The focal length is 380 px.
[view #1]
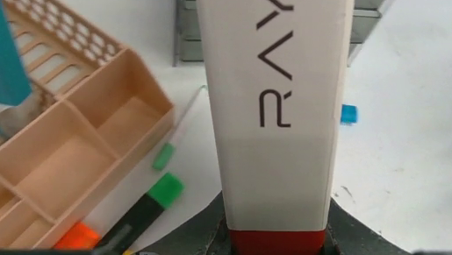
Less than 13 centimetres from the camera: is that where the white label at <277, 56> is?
Yes.
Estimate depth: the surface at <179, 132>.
About 45.3 centimetres.
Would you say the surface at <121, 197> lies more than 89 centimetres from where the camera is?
No.
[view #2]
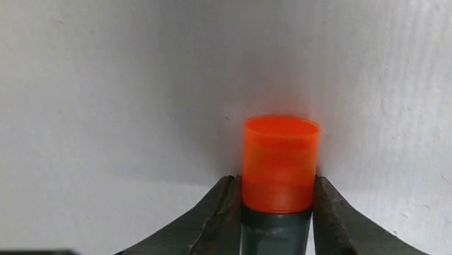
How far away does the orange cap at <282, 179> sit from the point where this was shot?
About 12.3 centimetres.
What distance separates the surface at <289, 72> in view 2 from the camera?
About 12.7 centimetres.
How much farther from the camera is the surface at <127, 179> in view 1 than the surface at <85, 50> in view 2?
28.8 centimetres.
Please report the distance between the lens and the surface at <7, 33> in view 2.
About 14.0 centimetres.
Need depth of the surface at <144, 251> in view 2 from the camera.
About 7.9 centimetres.
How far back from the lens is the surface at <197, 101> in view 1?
About 47.8 centimetres.
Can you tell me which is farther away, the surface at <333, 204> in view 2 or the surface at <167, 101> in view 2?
The surface at <167, 101> in view 2.
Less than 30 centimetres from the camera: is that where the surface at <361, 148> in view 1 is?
No.
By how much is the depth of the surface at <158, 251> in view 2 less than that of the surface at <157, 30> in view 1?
45.5 centimetres.
